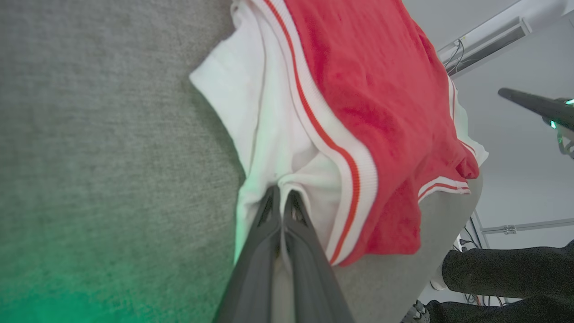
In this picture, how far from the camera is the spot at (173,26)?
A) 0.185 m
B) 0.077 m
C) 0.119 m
B
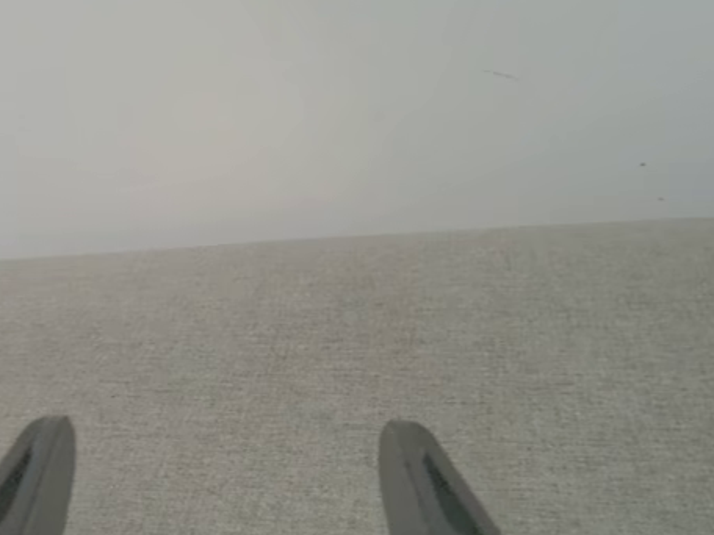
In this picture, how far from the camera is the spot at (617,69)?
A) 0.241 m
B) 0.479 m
B
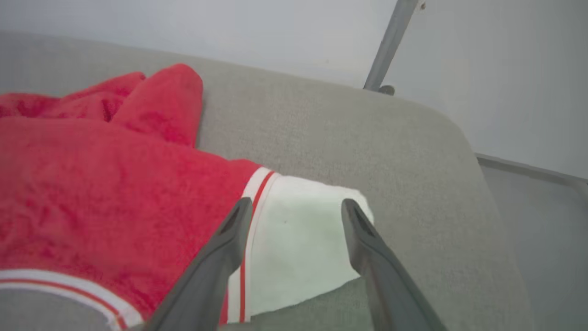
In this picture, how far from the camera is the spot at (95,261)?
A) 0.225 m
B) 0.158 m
B
